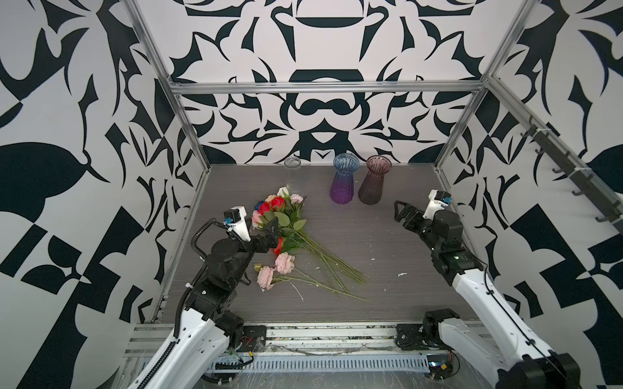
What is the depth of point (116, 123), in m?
0.71
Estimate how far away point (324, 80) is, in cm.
95.9
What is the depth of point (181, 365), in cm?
47.9
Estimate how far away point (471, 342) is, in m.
0.55
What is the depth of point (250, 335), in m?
0.75
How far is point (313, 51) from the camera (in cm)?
87.2
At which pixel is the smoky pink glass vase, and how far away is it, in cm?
(377, 165), 99.8 cm
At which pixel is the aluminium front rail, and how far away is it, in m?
(341, 340), 0.761 m
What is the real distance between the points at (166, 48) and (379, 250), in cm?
106.7
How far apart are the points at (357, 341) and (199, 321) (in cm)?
49.4
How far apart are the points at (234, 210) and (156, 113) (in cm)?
56.7
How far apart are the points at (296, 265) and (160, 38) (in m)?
0.92
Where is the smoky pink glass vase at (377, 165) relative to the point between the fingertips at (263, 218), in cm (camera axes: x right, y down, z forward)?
41.1, -18.4, 26.2
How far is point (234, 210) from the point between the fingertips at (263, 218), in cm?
12.9
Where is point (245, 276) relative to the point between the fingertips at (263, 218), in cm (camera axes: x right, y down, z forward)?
-3.4, 14.9, -6.6
